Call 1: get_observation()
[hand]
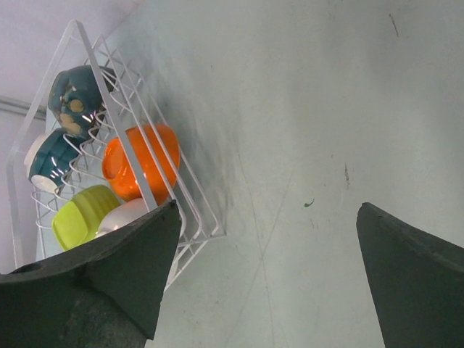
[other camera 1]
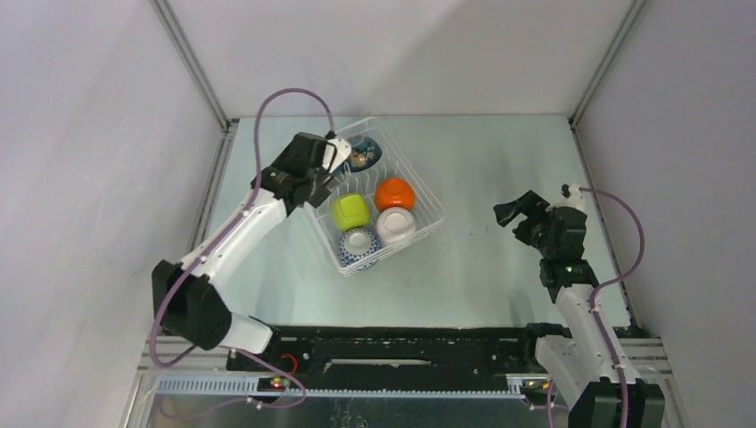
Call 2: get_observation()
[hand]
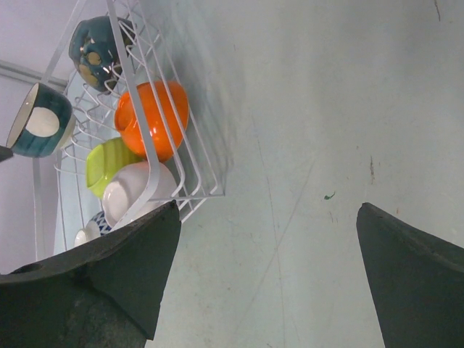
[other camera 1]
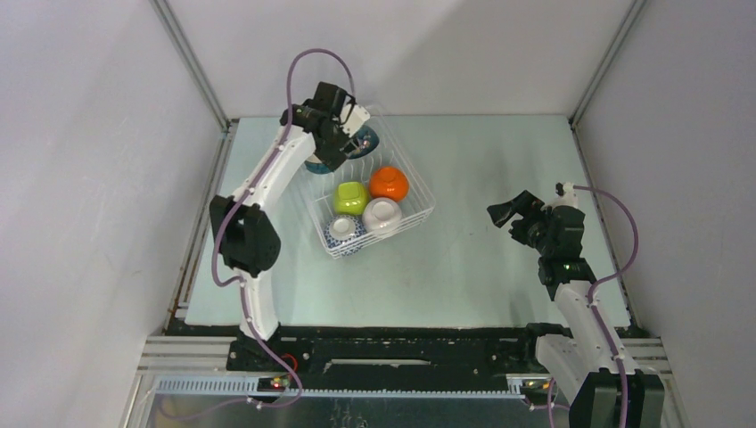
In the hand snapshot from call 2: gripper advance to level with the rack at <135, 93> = 193 millimetres
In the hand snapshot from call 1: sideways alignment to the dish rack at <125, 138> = Left by 154 millimetres
